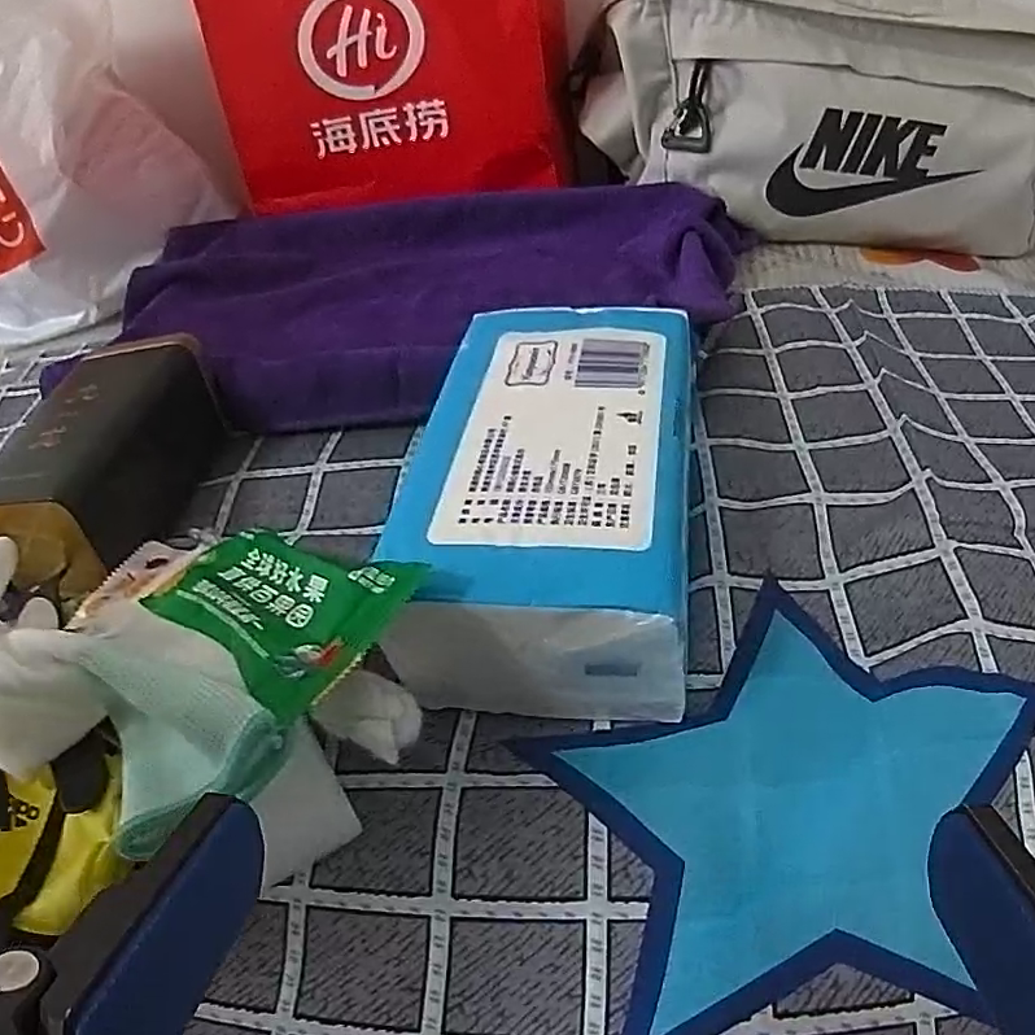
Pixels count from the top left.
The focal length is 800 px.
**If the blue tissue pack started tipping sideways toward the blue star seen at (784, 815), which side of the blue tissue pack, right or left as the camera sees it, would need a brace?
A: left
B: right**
B

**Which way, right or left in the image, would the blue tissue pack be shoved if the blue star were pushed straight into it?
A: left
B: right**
A

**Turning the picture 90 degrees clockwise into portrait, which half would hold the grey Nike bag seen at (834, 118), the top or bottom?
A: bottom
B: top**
A

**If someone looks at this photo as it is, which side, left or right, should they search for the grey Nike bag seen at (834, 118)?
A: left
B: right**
B

